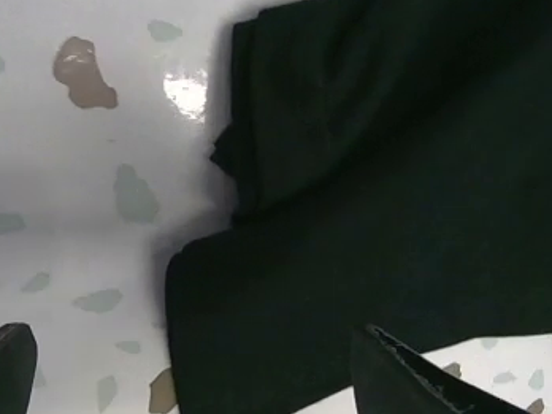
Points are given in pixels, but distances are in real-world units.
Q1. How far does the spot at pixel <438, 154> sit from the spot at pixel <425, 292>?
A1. 5.9 centimetres

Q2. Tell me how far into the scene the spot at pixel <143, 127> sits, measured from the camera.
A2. 15.6 centimetres

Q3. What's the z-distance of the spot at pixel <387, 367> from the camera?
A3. 11.6 centimetres

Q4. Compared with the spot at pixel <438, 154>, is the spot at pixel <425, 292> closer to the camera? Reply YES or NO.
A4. NO

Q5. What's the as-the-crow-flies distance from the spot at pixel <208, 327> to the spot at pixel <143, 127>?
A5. 6.7 centimetres

